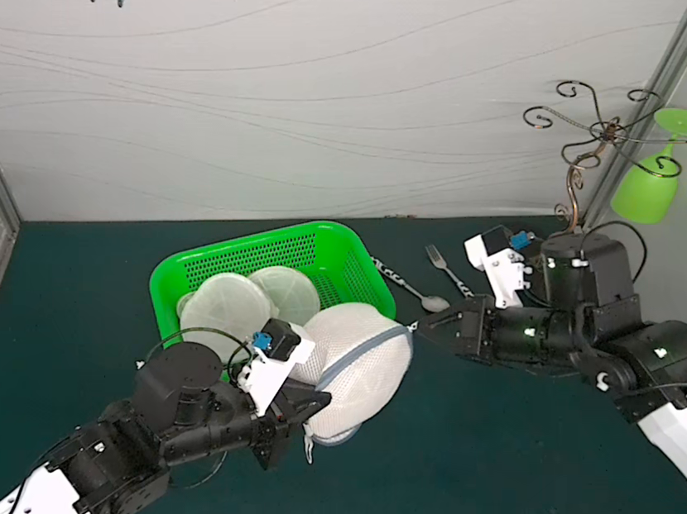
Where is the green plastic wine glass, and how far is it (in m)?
(647, 192), 0.972 m
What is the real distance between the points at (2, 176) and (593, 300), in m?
1.054
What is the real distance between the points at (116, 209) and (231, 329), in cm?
41.3
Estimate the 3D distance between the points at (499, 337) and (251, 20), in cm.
64.2
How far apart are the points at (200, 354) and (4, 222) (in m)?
0.859
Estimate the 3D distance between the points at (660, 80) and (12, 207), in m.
1.209
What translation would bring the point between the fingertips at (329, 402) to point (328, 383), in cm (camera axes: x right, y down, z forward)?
-0.3, -2.4, -1.7
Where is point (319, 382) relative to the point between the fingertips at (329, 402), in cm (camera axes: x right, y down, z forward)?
-1.2, -2.5, -1.5
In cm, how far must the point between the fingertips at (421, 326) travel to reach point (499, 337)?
11.2
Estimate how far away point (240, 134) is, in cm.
112.0
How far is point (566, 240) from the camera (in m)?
0.569
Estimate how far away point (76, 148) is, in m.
1.138
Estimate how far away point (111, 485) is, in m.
0.505
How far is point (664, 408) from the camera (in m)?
0.469
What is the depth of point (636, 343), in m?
0.494
